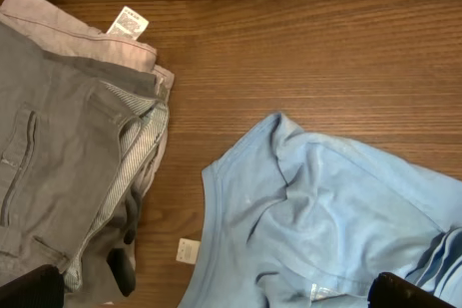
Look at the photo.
the white tag at (130, 24) forward distance from tips along the gripper's pointing direction (m): 0.360
the light blue T-shirt at (329, 214) forward distance from tips along the gripper's pointing direction (m): 0.225
Wrist-cam up/down from the tool axis toward the white tag at (130, 24): up
